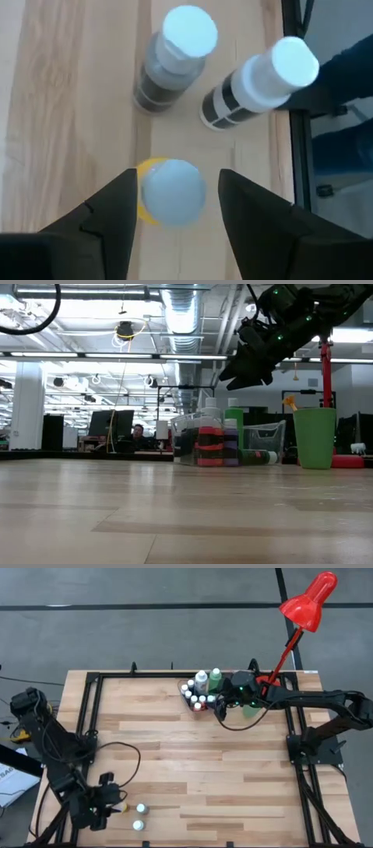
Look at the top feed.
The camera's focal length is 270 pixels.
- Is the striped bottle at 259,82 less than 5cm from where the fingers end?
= nope
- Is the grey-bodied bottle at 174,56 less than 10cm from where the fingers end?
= yep
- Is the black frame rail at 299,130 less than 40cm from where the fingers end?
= yep
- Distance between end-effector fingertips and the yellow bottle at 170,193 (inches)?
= 0.3
